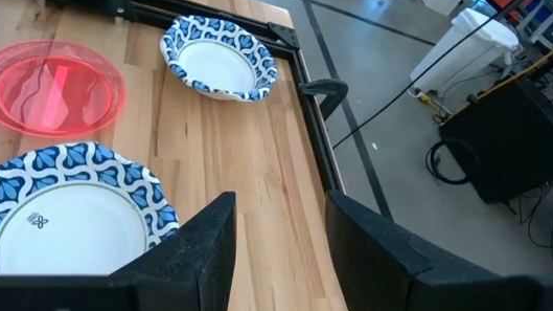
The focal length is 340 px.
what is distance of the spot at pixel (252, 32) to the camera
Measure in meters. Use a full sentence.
The depth of the spot at pixel (252, 32) is 0.643 m.
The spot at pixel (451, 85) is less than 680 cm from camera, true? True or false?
True.
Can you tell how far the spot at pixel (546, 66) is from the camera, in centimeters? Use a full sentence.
In camera coordinates, the spot at pixel (546, 66) has a depth of 292.3 cm.
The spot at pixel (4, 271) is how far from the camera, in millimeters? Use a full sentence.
The spot at pixel (4, 271) is at a depth of 277 mm.
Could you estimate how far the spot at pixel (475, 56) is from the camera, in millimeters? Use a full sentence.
The distance between the lens and the spot at pixel (475, 56) is 2455 mm.
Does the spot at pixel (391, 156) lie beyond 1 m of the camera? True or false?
True.
